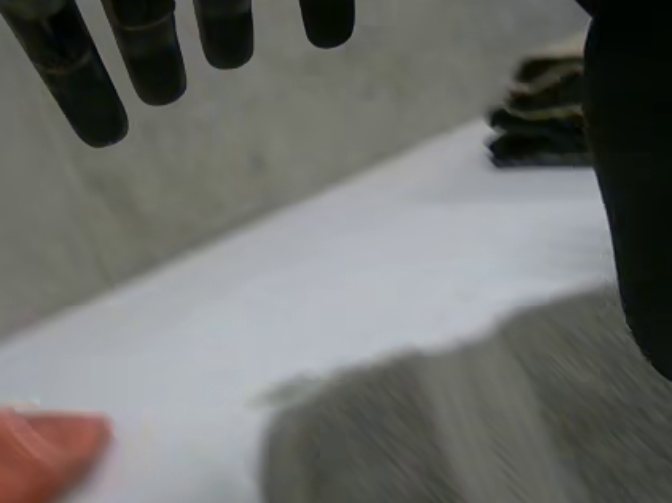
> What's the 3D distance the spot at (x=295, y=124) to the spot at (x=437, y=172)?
Between the spot at (x=295, y=124) and the spot at (x=437, y=172), the distance is 192 millimeters.
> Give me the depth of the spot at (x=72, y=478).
The range from the camera to the spot at (x=72, y=478) is 310 millimeters.
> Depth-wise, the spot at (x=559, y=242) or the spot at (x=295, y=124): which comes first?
Comparing the spot at (x=559, y=242) with the spot at (x=295, y=124), the nearer to the camera is the spot at (x=559, y=242).
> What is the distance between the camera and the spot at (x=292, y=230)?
The image puts the spot at (x=292, y=230) at a depth of 707 millimeters.
